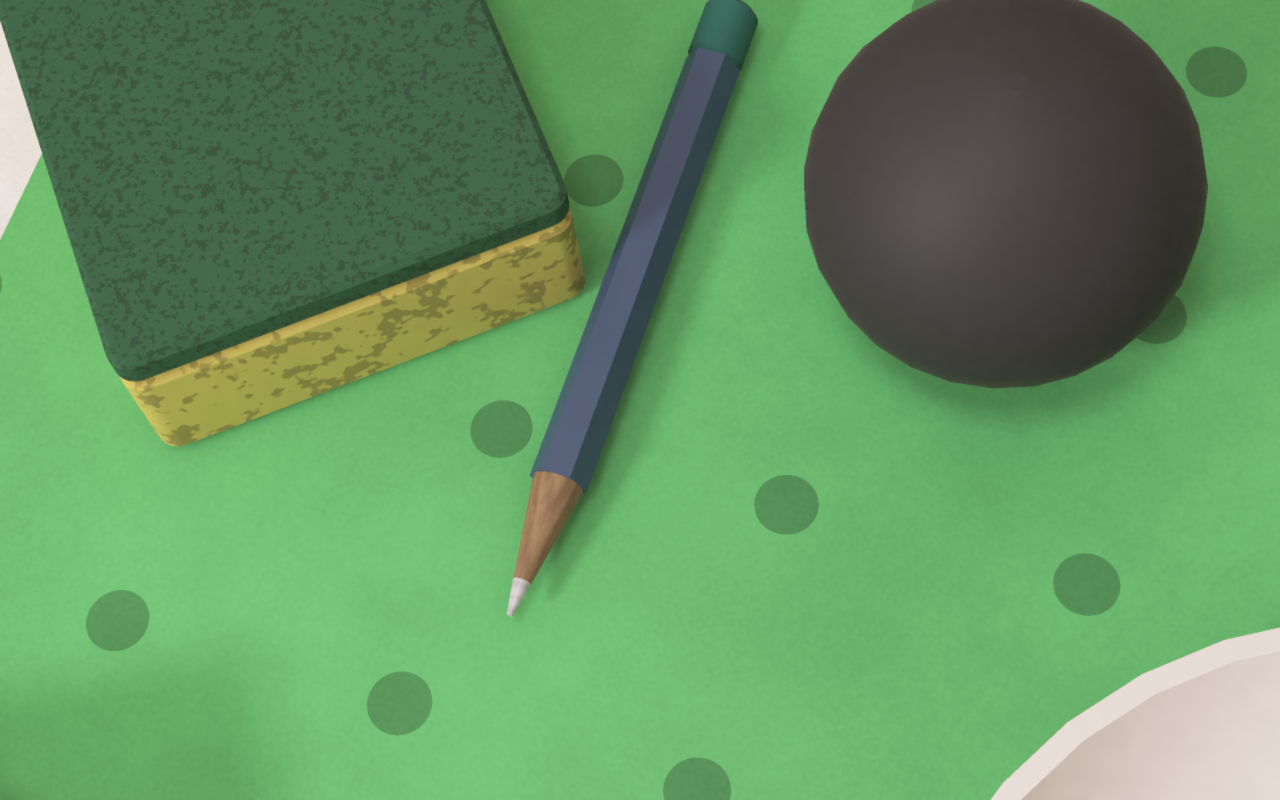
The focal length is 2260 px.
Q: Find the depth of the pencil @ x=632, y=282. No need to be exact. Tell me briefly.
A: Its depth is about 343 mm.
Q: Find the depth of the point at x=962, y=575. No need to be exact. Tell me briefly.
A: Its depth is about 328 mm.
Q: Find the depth of the ball @ x=1005, y=189. No need to be exact. Tell me briefly.
A: Its depth is about 294 mm.
Q: Find the depth of the point at x=779, y=767. No need to be exact. Tell me briefly.
A: Its depth is about 319 mm.
